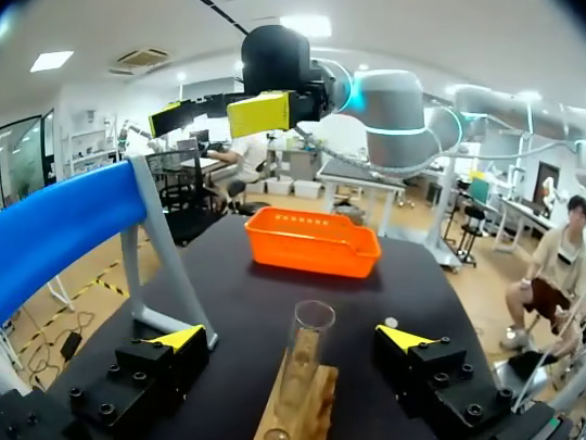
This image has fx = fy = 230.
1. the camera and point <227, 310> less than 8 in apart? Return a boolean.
false
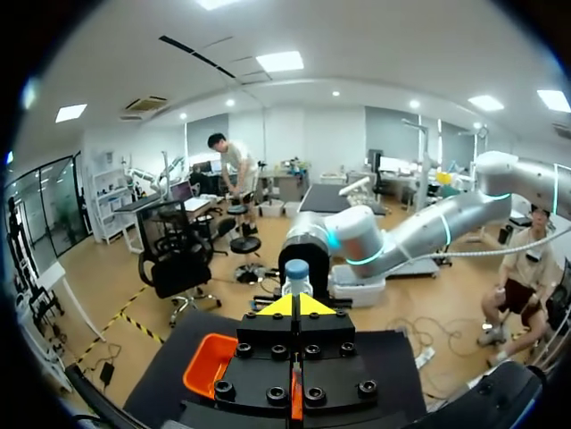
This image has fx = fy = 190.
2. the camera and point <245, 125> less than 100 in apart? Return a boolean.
false
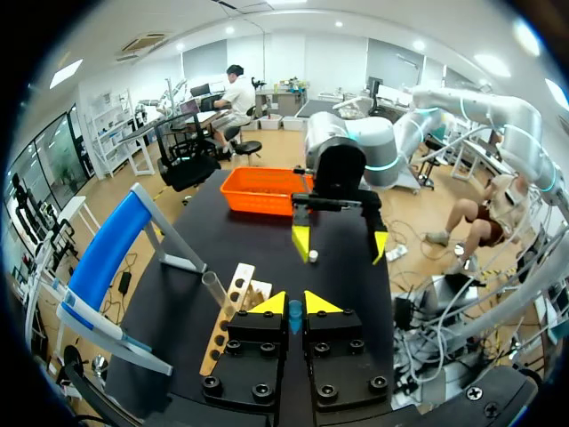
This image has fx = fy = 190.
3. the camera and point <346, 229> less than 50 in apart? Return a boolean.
true
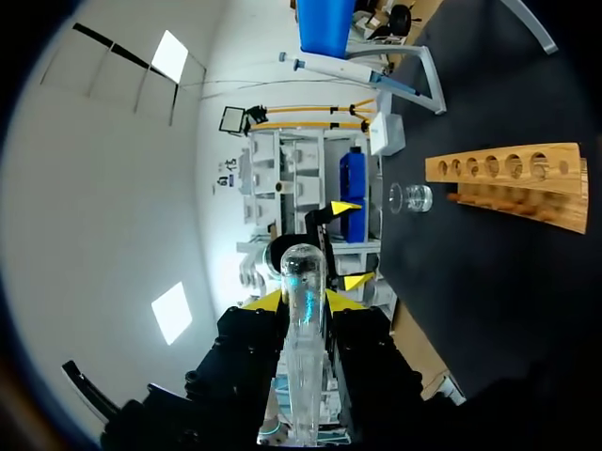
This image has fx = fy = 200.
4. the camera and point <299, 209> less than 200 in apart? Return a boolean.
true
